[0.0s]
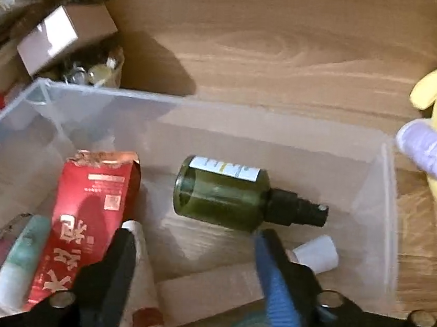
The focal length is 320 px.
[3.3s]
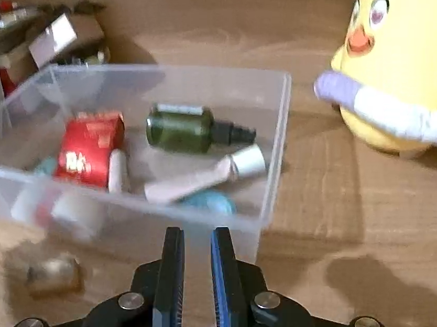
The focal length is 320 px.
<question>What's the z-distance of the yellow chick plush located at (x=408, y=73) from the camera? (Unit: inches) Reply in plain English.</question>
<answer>The image puts the yellow chick plush located at (x=408, y=73) at a depth of 7.8 inches.</answer>
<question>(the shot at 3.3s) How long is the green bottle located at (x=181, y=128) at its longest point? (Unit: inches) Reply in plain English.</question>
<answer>The true length of the green bottle located at (x=181, y=128), not its pixel size, is 3.8 inches.</answer>
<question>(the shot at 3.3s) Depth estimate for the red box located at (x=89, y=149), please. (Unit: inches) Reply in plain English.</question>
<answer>The red box located at (x=89, y=149) has a depth from the camera of 11.5 inches.</answer>
